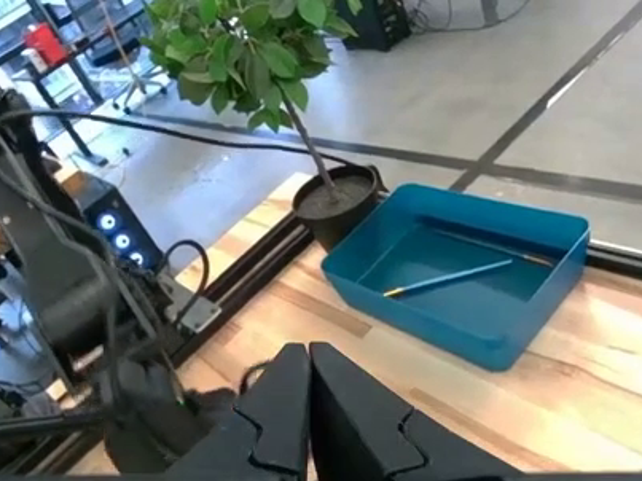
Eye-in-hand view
Looking at the picture, what's the actual width of the small teal tub?
[1] 0.10 m [2] 0.26 m [3] 0.06 m [4] 0.16 m
2

Could you estimate how far the small teal tub is from the camera?
[1] 0.46 m [2] 0.71 m
2

